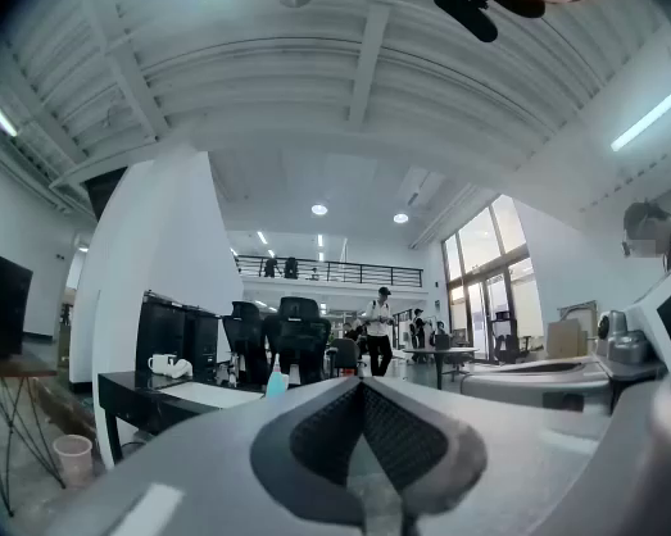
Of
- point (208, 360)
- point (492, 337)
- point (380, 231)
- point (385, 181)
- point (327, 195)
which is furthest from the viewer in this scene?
point (380, 231)

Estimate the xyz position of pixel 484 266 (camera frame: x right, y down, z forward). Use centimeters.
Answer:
(397.0, -10.2, 430.1)

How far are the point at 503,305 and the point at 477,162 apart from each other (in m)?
3.950

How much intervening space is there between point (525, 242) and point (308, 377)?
4.843 meters

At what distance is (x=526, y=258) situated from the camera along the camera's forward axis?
118.54 inches

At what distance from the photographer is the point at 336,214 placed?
21.835 ft

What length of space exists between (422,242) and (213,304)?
664.2 cm

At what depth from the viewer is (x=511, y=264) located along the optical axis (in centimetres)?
346.0

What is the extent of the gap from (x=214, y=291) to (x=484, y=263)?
6.218 m

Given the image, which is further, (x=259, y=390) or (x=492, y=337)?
(x=492, y=337)

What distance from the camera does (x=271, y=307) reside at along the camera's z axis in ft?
21.521

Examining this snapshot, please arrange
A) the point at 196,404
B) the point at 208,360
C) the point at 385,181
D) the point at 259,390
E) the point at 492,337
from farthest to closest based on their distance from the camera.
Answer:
the point at 385,181 → the point at 492,337 → the point at 208,360 → the point at 259,390 → the point at 196,404

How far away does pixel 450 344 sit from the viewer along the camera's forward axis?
1.728 m

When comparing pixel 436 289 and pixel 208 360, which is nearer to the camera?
pixel 208 360

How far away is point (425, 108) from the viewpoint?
4.021ft

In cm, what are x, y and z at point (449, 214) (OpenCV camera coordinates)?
(334.2, -163.6, 505.8)

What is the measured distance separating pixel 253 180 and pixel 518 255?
746.2 cm

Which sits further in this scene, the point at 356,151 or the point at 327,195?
the point at 327,195

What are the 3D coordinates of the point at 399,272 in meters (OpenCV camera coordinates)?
(2.298, 0.150, 6.673)

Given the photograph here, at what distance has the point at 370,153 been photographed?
1499 mm

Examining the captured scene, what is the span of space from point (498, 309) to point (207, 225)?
6.395 metres

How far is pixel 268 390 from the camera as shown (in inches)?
27.32

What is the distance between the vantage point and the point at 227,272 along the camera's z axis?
3.714 meters
